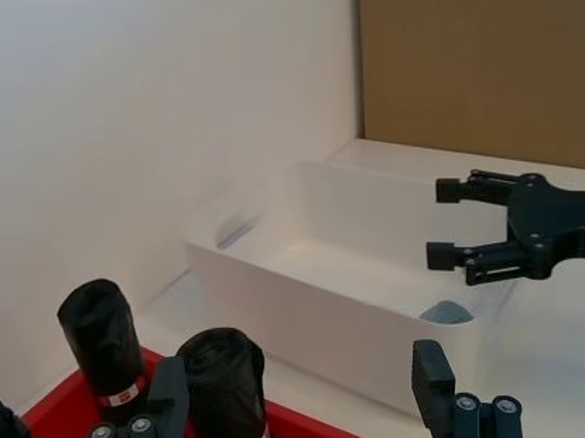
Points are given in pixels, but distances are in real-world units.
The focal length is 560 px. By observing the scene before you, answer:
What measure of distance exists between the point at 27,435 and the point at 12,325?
0.659 feet

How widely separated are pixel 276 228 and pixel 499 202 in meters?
0.303

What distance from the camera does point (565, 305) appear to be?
571 millimetres

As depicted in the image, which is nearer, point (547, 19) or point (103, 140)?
point (103, 140)

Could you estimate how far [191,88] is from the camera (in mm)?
625

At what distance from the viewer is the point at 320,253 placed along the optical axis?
670 mm

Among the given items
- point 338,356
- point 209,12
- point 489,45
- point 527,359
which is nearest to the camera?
point 338,356

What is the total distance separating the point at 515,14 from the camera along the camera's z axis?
2.530ft

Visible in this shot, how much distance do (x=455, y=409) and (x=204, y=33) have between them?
1.811 feet

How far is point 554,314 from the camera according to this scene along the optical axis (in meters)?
0.560

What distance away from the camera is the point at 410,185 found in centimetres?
57.7

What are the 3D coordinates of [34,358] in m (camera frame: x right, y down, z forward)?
(-0.241, 0.130, 0.519)

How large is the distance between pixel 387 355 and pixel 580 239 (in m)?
0.163

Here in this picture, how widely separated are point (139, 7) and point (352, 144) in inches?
19.98

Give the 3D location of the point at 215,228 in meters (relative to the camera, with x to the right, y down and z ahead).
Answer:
(-0.081, 0.009, 0.585)

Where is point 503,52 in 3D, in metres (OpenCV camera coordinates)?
(0.307, -0.241, 0.801)

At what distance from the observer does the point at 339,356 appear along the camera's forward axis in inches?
18.65

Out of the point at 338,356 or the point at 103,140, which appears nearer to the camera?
the point at 338,356

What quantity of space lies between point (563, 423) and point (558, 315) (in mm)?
134

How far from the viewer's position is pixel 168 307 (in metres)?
0.622

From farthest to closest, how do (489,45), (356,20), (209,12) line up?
(356,20)
(489,45)
(209,12)

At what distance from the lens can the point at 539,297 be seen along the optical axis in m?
0.585

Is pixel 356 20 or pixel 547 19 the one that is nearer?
pixel 547 19
